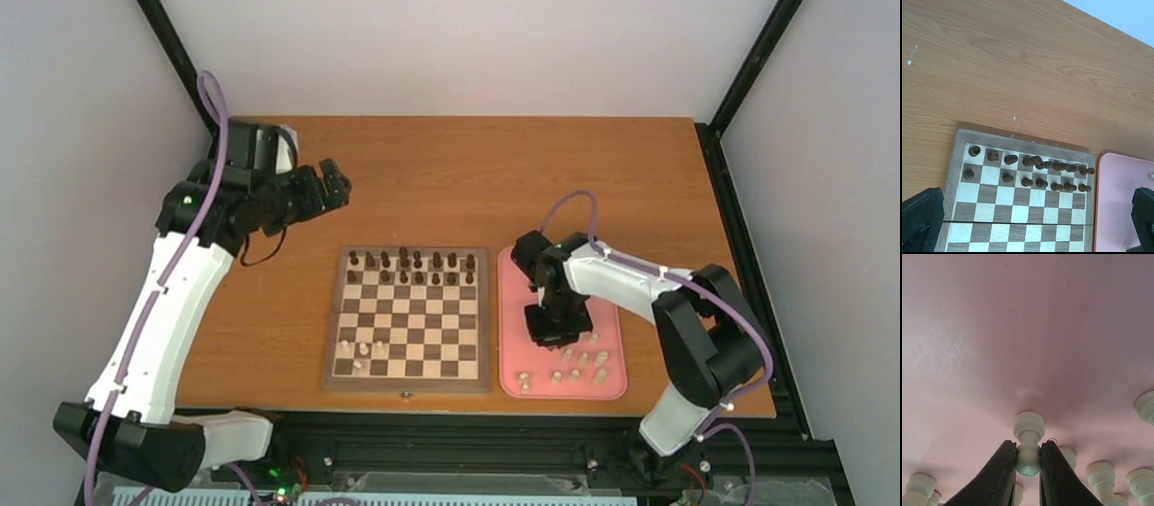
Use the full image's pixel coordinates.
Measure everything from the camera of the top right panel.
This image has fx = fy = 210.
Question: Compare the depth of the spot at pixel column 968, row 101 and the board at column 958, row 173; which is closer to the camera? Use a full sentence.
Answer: Comparing the spot at pixel column 968, row 101 with the board at column 958, row 173, the nearer to the camera is the board at column 958, row 173.

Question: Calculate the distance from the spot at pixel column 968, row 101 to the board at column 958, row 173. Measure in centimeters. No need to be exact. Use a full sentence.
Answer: The straight-line distance between the spot at pixel column 968, row 101 and the board at column 958, row 173 is 13 cm.

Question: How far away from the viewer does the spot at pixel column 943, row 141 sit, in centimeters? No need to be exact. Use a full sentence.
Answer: The camera sees the spot at pixel column 943, row 141 at a depth of 35 cm.

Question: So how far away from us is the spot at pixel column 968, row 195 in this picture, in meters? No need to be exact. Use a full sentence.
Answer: In camera coordinates, the spot at pixel column 968, row 195 has a depth of 0.33 m.

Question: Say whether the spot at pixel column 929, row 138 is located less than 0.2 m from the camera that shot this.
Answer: no

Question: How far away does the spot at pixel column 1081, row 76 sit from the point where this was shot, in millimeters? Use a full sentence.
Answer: The spot at pixel column 1081, row 76 appears at a camera distance of 499 mm.

